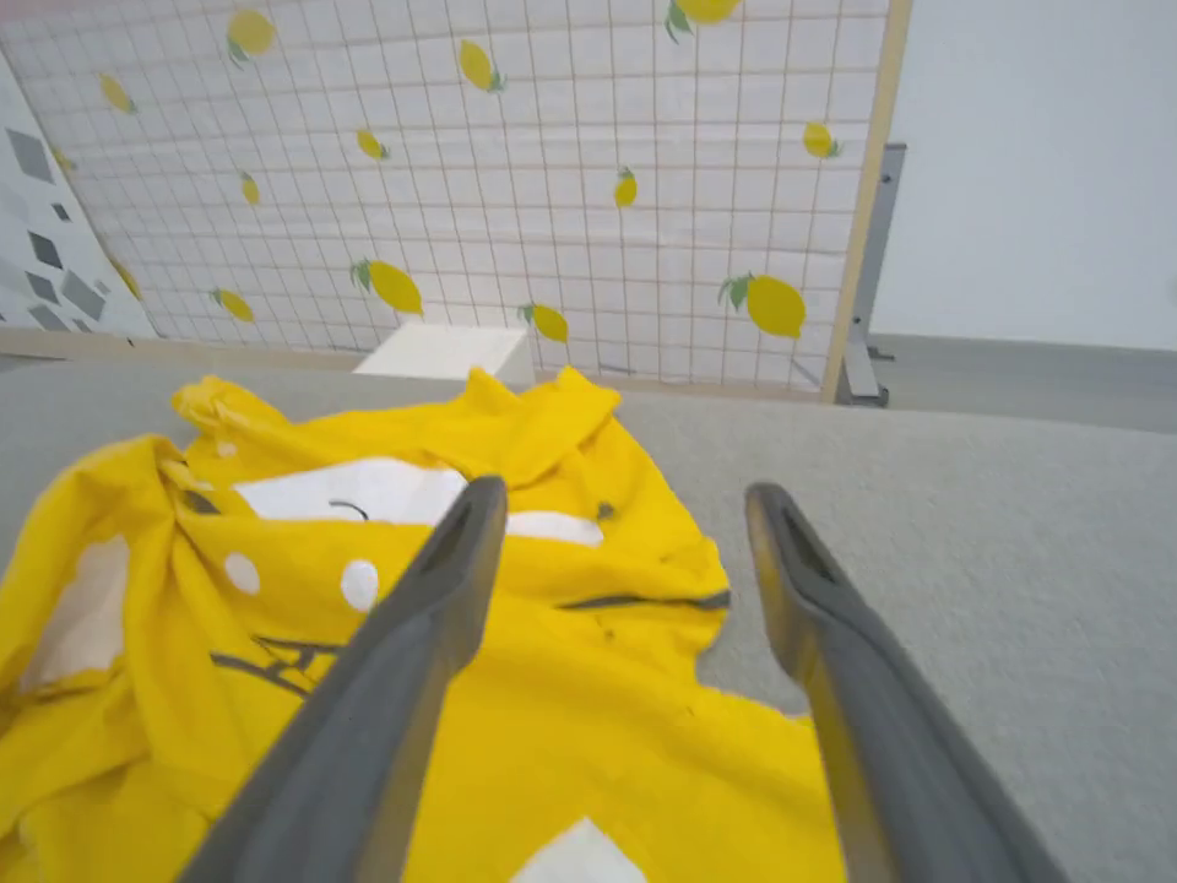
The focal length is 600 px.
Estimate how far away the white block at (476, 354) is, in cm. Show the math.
Real size ~ 24.0 cm
Opposite edges: (377, 349), (531, 358)
Size in the image = sqrt((531 - 377)**2 + (358 - 349)**2) = 154 px
Depth = focal length * real size / size in the image = 600 * 24.0 / 154 = 93.5 cm
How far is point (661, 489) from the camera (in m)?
0.291
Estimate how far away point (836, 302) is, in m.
0.795
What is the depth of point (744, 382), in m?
0.900
